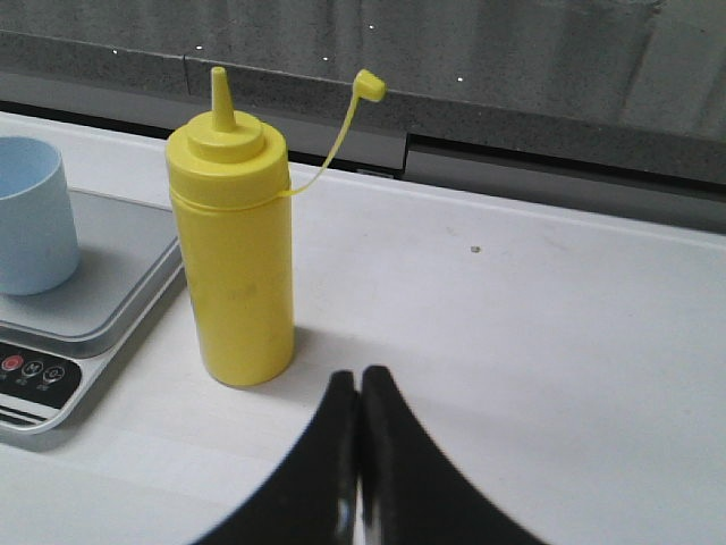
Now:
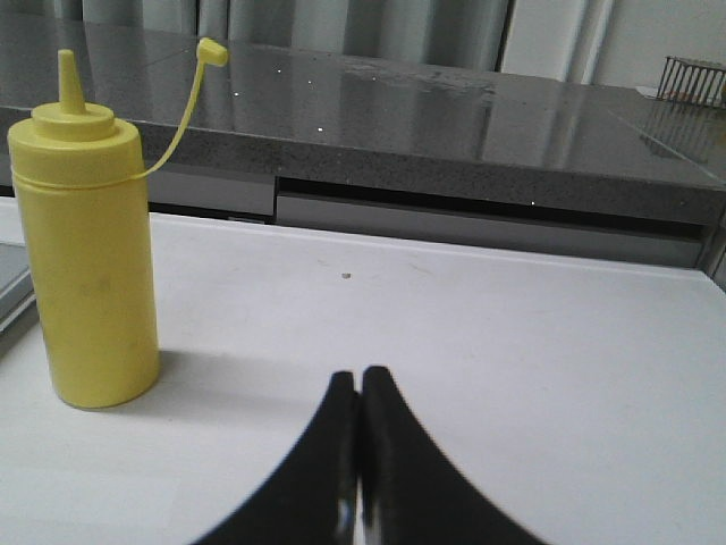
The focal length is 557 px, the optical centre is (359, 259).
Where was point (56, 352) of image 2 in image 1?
[206, 341]
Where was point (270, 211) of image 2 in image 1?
[399, 165]
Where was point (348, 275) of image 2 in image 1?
[478, 248]
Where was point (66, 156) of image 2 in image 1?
[219, 181]
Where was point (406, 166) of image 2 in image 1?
[555, 129]
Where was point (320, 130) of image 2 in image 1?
[460, 79]
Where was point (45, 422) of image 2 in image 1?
[196, 396]
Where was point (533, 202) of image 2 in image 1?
[701, 177]
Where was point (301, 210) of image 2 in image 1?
[432, 167]
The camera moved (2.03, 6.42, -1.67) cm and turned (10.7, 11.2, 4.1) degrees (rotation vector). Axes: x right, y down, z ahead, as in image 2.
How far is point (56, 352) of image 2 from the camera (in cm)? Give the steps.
Match in image 1: (206, 341)
Lens distortion: small
With the camera's turn undone = (206, 341) rotated by (-10.7, -11.2, -4.1) degrees = (80, 480)
Disparity in y = 480 − 352 = 128 px
Pixels from centre = 480 − 259 = 221 px
Depth = (focal length × move down − pixels from centre × move ahead) ÷ disparity = (557 × 6.42 − 221 × (-1.67)) ÷ 128 = (3575.94 − (-369.07)) ÷ 128 = 3945.01 ÷ 128 = 30.8 cm
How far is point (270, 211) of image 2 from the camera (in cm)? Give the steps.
Match in image 1: (399, 165)
Lens distortion: small
With the camera's turn undone = (399, 165) rotated by (-10.7, -11.2, -4.1) degrees = (287, 271)
Disparity in y = 271 − 211 = 60 px
Pixels from centre = 271 − 259 = 12 px
Depth = (focal length × move down − pixels from centre × move ahead) ÷ disparity = (557 × 6.42 − 12 × (-1.67)) ÷ 60 = (3575.94 − (-20.04)) ÷ 60 = 3595.98 ÷ 60 = 59.9 cm
